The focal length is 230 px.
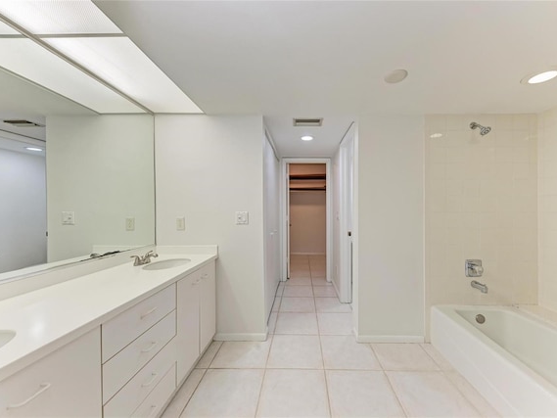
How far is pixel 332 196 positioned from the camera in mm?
3717

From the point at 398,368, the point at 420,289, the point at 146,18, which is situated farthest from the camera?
the point at 420,289

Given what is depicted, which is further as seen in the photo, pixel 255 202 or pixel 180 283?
pixel 255 202

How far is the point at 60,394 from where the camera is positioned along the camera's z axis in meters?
0.86

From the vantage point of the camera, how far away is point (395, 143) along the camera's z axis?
6.80ft

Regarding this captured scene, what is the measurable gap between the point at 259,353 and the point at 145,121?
90.0 inches

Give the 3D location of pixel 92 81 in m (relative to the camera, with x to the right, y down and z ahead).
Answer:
(-1.28, -0.88, 1.68)

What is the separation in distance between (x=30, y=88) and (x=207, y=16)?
112 cm

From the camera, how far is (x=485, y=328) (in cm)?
191

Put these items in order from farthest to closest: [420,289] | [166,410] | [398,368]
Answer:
[420,289] → [398,368] → [166,410]

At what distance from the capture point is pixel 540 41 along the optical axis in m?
1.10

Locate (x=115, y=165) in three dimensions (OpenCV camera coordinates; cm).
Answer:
(-127, -34, 190)

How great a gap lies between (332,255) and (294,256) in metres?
2.18

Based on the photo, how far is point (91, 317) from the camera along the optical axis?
97 cm

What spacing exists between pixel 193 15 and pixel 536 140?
9.41 ft

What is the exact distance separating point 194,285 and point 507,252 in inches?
108

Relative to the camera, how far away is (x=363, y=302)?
2.13 m

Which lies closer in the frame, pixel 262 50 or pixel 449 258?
pixel 262 50

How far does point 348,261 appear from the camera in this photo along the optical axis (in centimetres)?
299

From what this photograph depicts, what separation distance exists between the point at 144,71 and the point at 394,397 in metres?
2.77

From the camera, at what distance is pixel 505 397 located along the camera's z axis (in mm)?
1281

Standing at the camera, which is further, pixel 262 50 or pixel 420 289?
pixel 420 289

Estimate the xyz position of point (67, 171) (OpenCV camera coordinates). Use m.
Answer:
(-1.32, -0.23, 1.54)
